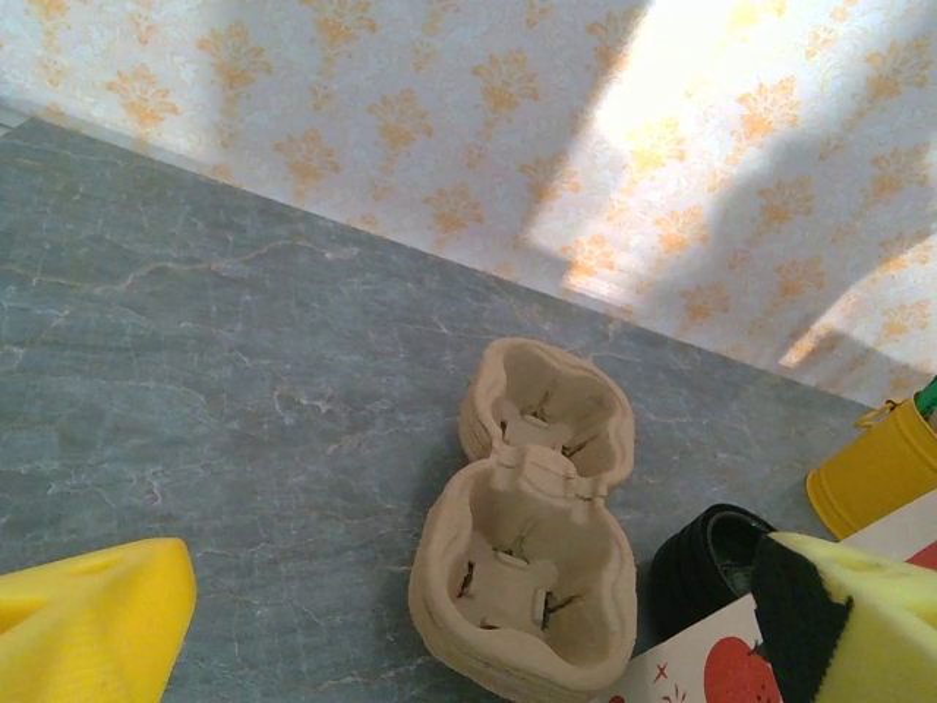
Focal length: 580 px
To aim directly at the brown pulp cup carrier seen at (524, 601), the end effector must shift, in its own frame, down.
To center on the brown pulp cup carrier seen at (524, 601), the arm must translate right.
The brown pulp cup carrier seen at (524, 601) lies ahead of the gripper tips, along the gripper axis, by 145 millimeters.
